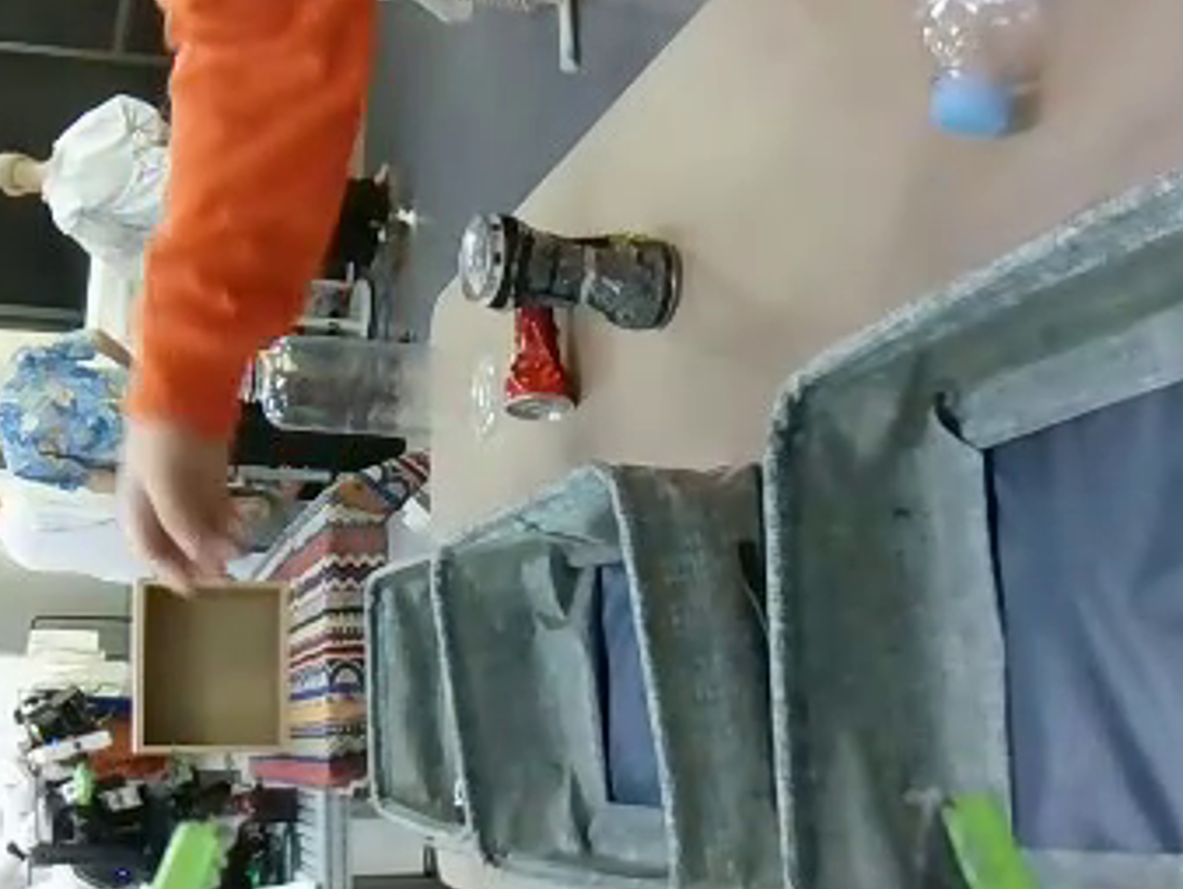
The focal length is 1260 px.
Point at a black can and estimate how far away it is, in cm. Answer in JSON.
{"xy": [512, 264], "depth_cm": 75.5}
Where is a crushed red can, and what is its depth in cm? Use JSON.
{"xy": [544, 393], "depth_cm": 91.9}
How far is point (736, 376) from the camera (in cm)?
70.1
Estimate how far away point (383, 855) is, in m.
2.77
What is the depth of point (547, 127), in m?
3.31
